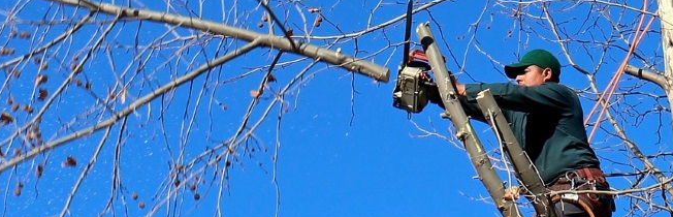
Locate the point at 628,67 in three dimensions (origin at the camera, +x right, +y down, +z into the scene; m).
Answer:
(1.65, -0.23, 15.18)

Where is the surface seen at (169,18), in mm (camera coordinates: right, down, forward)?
(-634, -344, 10259)

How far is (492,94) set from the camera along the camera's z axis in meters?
11.2

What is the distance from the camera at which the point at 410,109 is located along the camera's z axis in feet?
36.2

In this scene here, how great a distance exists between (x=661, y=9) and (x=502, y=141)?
3.98 meters

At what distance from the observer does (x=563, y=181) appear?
11.8 meters

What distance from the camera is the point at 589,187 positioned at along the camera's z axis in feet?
38.0

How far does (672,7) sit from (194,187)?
4602 mm

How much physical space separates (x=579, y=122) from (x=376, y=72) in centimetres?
161

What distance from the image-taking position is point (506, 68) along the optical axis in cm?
1360

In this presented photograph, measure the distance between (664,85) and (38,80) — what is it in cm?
512

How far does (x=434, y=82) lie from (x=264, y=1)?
1.35 m

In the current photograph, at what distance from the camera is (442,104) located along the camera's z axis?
11.3 metres

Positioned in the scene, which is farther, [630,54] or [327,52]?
[630,54]

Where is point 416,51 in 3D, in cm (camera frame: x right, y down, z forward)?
(34, -24, 1148)

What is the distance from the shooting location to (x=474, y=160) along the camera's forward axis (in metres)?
10.9

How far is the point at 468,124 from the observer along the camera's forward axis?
10.9 meters

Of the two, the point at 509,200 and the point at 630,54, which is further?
the point at 630,54

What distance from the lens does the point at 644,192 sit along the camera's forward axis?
1183 centimetres

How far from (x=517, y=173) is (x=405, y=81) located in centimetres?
62

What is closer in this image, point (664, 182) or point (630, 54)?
point (664, 182)
